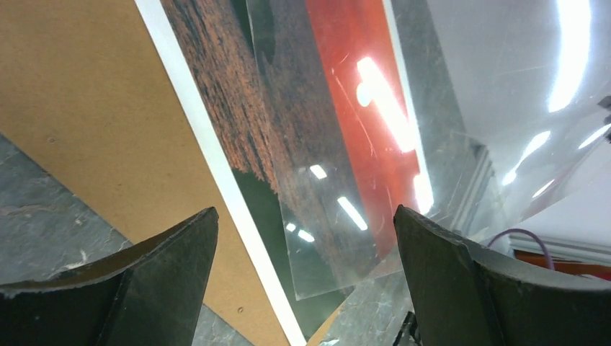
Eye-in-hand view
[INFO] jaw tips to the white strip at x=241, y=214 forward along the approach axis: 6 cm
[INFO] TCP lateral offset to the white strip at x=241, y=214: 5 cm to the left
